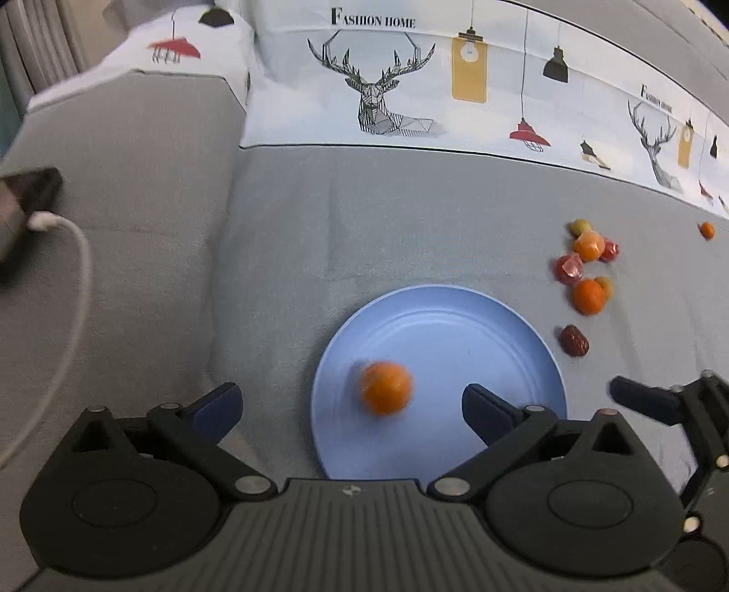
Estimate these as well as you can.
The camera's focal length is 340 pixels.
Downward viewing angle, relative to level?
59 degrees
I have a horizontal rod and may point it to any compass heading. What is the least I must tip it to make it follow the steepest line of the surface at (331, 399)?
32 degrees
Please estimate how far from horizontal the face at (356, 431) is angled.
10 degrees
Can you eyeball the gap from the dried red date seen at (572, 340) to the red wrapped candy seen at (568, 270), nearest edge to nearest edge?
61 millimetres
